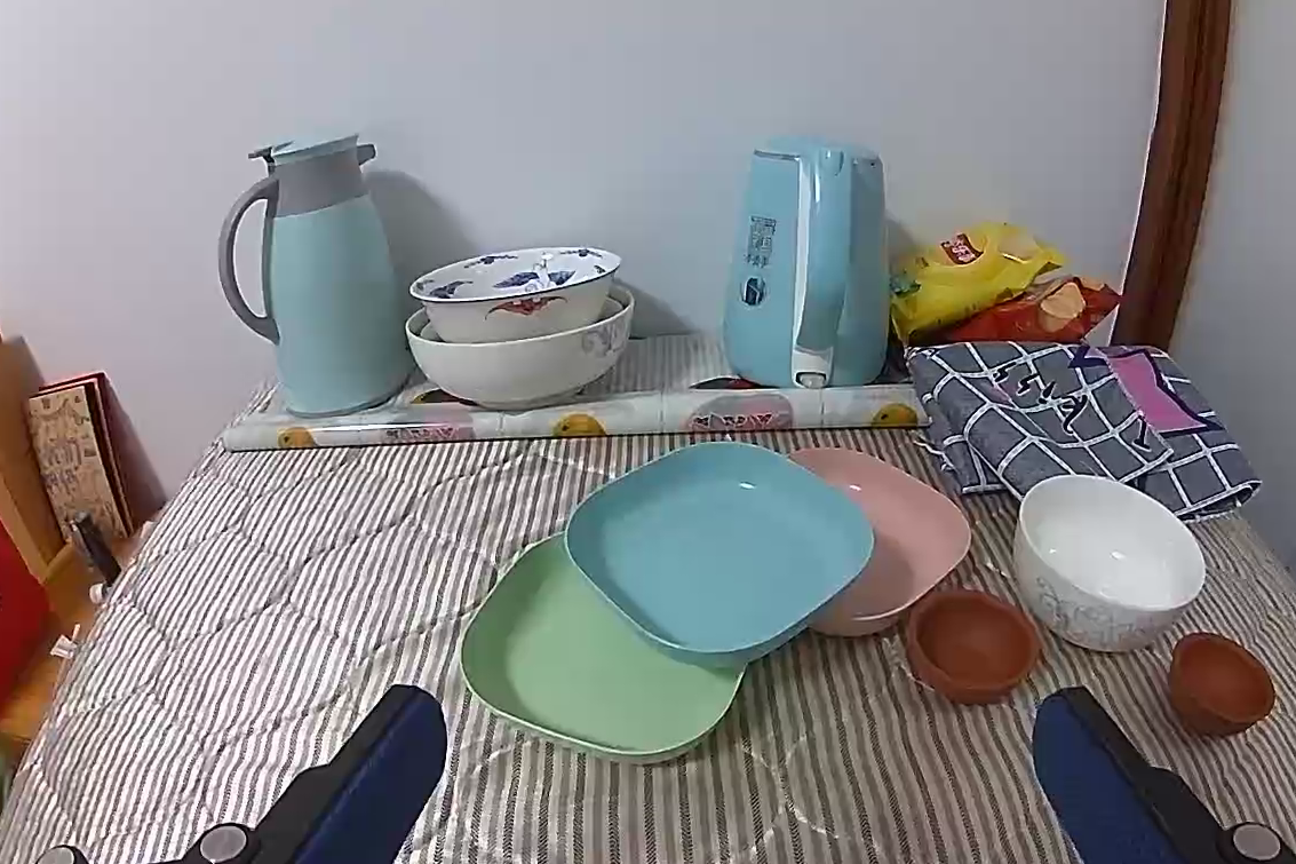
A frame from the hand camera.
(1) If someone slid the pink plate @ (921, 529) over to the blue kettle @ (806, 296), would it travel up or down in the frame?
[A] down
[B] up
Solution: [B] up
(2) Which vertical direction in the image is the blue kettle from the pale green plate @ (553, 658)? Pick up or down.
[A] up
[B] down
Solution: [A] up
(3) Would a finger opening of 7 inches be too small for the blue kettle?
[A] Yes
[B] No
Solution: [B] No
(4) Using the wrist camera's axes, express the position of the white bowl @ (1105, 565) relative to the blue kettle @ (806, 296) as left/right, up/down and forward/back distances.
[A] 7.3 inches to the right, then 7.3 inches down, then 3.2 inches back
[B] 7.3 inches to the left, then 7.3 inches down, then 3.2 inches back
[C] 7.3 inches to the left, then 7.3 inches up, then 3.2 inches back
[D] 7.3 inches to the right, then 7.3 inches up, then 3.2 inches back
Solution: [A] 7.3 inches to the right, then 7.3 inches down, then 3.2 inches back
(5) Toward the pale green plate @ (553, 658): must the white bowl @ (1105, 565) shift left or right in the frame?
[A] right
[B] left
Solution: [B] left
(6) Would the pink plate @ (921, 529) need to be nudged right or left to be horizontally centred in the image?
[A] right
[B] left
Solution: [B] left
